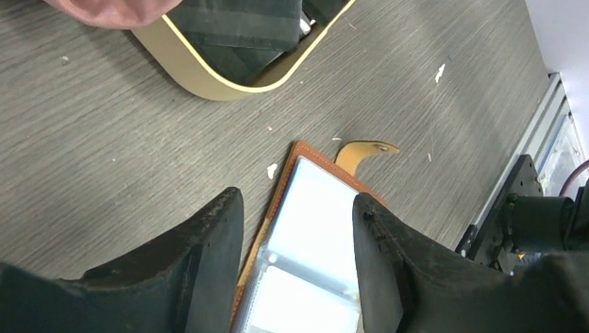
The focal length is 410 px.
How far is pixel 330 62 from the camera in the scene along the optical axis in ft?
1.00

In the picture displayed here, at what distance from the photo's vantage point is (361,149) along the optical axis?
0.995ft

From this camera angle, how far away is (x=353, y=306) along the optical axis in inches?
11.31

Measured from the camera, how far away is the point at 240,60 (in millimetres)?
230

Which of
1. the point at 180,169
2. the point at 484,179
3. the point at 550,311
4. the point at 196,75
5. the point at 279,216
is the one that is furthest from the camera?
the point at 484,179

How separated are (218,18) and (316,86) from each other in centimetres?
9.7

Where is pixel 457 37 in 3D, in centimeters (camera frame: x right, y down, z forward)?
(17.6, -14.0, 42.9)

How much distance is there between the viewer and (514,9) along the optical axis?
0.54 meters

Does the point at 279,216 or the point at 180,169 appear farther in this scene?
the point at 279,216

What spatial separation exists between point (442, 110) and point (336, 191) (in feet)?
0.59

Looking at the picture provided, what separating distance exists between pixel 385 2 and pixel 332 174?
0.17 meters

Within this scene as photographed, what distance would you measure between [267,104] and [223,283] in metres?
0.17

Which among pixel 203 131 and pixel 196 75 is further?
pixel 203 131

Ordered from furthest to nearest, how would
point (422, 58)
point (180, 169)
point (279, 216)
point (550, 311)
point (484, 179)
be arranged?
point (484, 179)
point (422, 58)
point (279, 216)
point (180, 169)
point (550, 311)

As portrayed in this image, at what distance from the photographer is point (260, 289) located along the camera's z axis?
240mm

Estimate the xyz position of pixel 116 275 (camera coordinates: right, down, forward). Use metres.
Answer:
(-0.030, 0.018, 0.070)

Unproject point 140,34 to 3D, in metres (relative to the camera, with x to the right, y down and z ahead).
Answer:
(-0.076, -0.065, 0.199)

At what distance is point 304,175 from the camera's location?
268 mm

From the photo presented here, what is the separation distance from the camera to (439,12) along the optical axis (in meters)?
0.41

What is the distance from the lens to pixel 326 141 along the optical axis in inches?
11.70

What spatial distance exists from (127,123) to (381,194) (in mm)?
206

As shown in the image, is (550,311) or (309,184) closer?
(550,311)

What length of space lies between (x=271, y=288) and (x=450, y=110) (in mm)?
273
